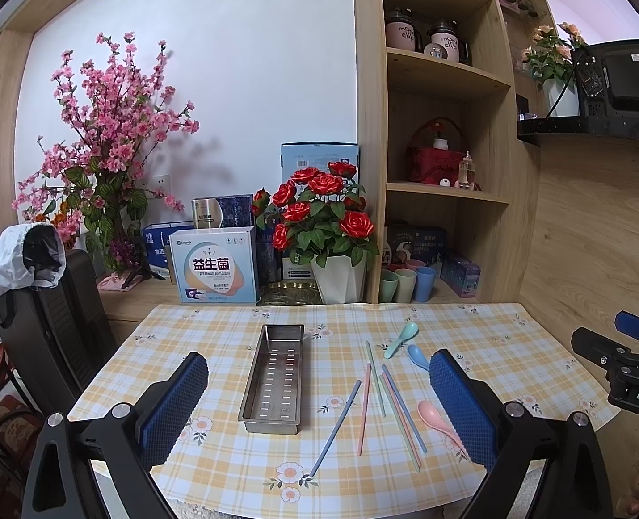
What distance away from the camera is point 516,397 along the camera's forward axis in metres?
0.403

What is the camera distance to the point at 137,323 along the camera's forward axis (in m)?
0.754

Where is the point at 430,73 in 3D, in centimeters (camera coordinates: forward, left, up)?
(64.4, -33.5, 56.8)

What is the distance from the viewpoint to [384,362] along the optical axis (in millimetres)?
554

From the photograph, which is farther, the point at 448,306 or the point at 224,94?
the point at 224,94

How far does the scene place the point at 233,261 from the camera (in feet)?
2.679

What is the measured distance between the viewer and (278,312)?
76.1cm

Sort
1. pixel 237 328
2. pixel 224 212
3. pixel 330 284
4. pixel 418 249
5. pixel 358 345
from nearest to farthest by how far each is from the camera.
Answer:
pixel 358 345
pixel 237 328
pixel 330 284
pixel 224 212
pixel 418 249

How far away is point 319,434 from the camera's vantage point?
378mm

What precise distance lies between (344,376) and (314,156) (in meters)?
0.722

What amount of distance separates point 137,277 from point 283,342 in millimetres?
800

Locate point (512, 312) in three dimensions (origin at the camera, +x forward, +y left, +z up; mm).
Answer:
(724, -630, -165)

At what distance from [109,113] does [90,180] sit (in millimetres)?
284

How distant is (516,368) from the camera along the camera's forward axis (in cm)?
48.6

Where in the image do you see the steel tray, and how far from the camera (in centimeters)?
(274, 379), 50.2 centimeters

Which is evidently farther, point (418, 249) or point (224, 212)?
point (418, 249)

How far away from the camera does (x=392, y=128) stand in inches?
36.76

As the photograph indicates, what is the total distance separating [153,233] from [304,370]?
85.6 centimetres
